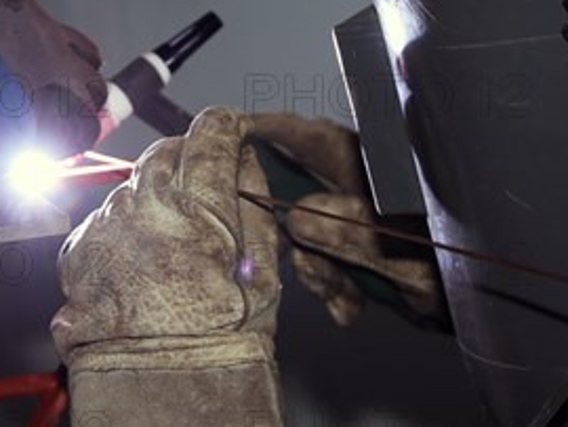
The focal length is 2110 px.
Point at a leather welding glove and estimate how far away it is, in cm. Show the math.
Position in the image: (346, 236)
Opposite edges: (276, 114), (426, 327)
Apparent size = sqrt((426 - 276)^2 + (327 - 114)^2) = 261 px
Physical size: about 16.1 cm
Distance from the camera = focal length * physical size / apparent size = 2110 * 16.1 / 261 = 130.2 cm
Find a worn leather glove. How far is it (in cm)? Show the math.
Position in the image: (175, 251)
Opposite edges: (70, 362), (251, 123)
Apparent size = sqrt((251 - 70)^2 + (362 - 123)^2) = 300 px
Physical size: about 16.3 cm
Distance from the camera = focal length * physical size / apparent size = 2110 * 16.3 / 300 = 114.6 cm
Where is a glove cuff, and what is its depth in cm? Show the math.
Position in the image: (173, 352)
Opposite edges: (66, 358), (274, 348)
Apparent size = sqrt((274 - 66)^2 + (358 - 348)^2) = 208 px
Physical size: about 11.1 cm
Distance from the camera = focal length * physical size / apparent size = 2110 * 11.1 / 208 = 112.6 cm
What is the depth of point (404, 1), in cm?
115.9
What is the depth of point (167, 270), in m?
1.126
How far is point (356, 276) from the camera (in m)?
1.326
